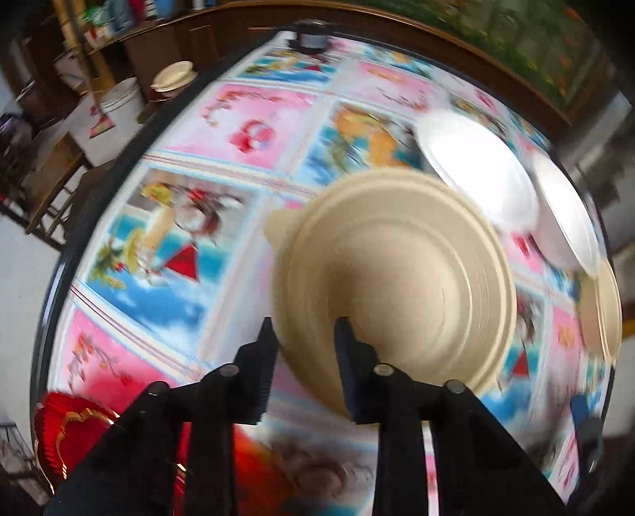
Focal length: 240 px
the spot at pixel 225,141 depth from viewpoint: 7.9 in.
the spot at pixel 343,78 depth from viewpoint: 9.8 in.
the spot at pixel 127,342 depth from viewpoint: 5.3 in.
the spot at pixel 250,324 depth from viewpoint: 5.7 in.
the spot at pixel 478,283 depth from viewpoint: 5.0 in.
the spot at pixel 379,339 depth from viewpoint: 5.2 in.
